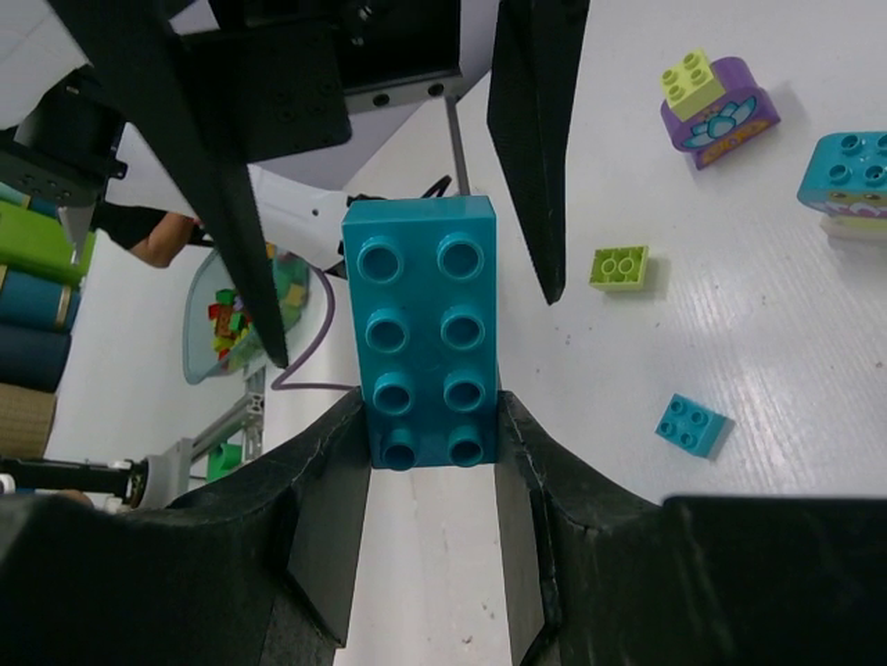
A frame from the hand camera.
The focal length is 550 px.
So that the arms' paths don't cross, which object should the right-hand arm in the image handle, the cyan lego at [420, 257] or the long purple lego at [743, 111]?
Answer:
the long purple lego
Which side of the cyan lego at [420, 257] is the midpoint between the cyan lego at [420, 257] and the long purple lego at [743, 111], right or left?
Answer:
right
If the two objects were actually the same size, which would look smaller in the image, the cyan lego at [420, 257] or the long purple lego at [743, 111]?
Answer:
the long purple lego
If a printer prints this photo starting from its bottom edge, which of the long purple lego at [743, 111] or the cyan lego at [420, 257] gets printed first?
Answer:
the cyan lego
